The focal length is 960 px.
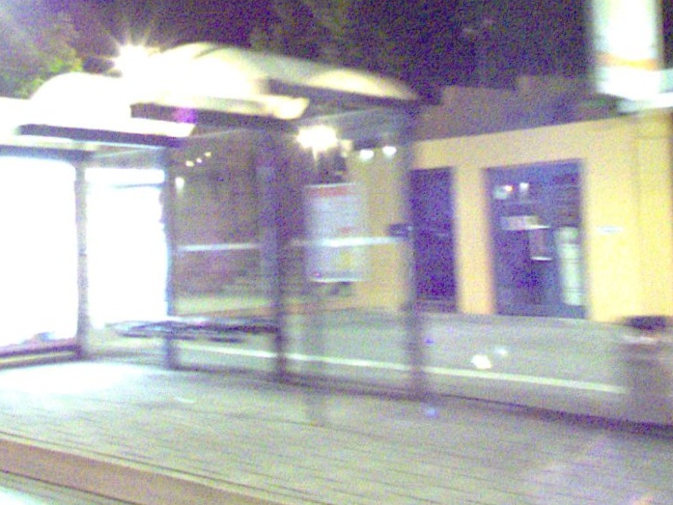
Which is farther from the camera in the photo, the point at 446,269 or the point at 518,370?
the point at 446,269

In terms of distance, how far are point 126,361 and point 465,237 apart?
6.41m

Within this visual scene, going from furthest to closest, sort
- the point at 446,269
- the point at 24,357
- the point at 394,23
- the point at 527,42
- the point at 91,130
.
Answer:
the point at 394,23 → the point at 527,42 → the point at 446,269 → the point at 24,357 → the point at 91,130

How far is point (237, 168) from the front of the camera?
20140mm

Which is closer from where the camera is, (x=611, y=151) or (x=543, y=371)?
(x=543, y=371)

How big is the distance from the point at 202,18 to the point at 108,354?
51233 millimetres

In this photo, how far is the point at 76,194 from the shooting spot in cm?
1063

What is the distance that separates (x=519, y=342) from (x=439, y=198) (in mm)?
6159

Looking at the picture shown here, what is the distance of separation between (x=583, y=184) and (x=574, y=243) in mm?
3216

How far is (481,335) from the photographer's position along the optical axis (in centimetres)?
1225

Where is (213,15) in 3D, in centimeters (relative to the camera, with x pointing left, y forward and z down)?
(745, 5721, -1391)

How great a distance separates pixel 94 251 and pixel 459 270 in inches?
338

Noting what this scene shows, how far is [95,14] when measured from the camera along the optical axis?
5554cm

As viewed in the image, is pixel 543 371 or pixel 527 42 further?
pixel 527 42

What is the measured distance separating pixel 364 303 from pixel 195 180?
502 cm

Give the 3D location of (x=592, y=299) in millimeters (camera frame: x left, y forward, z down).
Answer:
(-3459, 13506, 612)

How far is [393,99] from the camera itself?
777 centimetres

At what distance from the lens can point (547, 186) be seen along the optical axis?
1611 centimetres

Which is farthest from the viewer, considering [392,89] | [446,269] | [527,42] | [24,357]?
[527,42]

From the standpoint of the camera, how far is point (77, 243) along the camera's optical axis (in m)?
10.7

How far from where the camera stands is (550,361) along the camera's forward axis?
33.0 feet

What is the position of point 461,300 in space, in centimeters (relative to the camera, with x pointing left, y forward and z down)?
(-192, 1529, 72)

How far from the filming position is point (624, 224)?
1321cm
